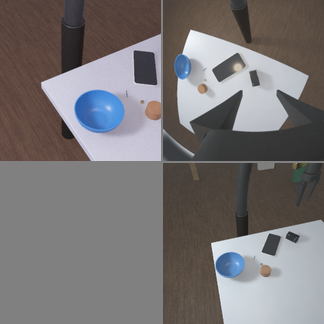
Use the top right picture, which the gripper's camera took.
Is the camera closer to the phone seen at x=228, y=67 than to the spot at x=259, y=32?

Yes

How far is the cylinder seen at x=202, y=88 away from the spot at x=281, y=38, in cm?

114.5 cm

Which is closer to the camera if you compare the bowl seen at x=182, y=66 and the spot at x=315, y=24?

The bowl seen at x=182, y=66

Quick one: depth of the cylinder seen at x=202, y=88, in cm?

38.6 cm

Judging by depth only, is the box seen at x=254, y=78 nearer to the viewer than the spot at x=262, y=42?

Yes

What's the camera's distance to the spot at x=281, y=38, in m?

0.975 m

